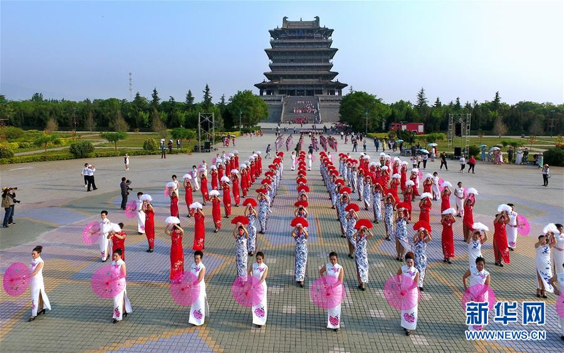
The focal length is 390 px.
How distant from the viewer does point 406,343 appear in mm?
6094

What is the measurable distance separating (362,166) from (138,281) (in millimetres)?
13415

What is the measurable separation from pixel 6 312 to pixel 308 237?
7.27m

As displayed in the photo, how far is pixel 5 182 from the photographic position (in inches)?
841

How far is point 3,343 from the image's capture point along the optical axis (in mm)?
6129

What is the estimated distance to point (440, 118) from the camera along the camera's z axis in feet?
205

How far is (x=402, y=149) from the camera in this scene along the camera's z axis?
3375 cm

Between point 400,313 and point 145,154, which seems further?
point 145,154

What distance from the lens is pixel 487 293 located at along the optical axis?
6246 mm

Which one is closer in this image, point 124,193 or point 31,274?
point 31,274

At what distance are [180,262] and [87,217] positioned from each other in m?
7.64

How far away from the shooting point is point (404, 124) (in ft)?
194

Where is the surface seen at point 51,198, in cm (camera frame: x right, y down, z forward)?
(-1026, 96, 1727)

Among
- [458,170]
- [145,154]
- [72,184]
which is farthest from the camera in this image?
[145,154]

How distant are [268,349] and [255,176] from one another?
15767mm

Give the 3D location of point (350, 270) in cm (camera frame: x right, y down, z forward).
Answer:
(158, 217, 899)

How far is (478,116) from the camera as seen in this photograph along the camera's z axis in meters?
62.5

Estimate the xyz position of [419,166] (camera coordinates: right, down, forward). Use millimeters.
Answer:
(9478, -671, 26812)

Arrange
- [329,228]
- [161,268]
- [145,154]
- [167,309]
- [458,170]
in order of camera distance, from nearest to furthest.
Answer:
1. [167,309]
2. [161,268]
3. [329,228]
4. [458,170]
5. [145,154]

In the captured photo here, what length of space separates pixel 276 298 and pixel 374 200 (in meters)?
6.23

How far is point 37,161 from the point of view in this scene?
30250 mm

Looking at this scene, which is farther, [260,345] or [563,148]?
[563,148]

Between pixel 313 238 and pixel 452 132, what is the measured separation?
95.0 ft
